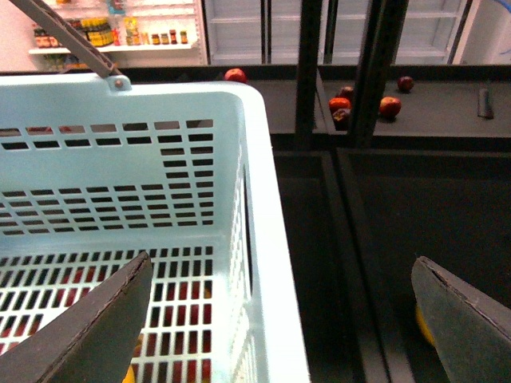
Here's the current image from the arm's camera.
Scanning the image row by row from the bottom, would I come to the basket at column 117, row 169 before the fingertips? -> No.
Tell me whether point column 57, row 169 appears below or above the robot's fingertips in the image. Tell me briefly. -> Point column 57, row 169 appears above the robot's fingertips in the image.
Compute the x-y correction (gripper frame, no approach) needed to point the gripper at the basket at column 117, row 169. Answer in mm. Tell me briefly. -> Move 142 mm left and 62 mm down.
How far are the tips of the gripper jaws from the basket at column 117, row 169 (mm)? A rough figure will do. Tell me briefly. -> About 254 mm straight-line.
